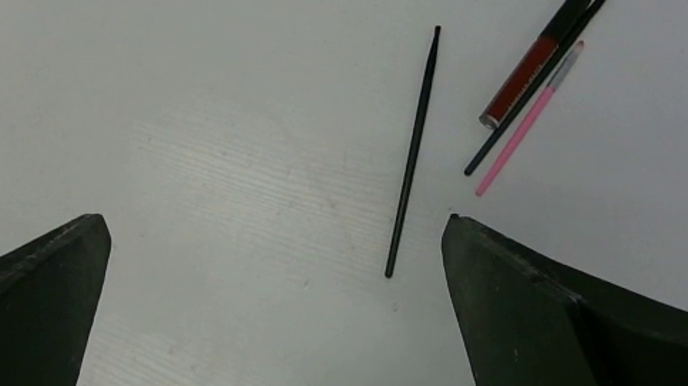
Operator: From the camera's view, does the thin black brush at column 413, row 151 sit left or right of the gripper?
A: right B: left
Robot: A
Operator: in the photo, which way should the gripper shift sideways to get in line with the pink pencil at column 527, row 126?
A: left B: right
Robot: B
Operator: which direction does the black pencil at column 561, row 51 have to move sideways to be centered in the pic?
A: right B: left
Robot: B
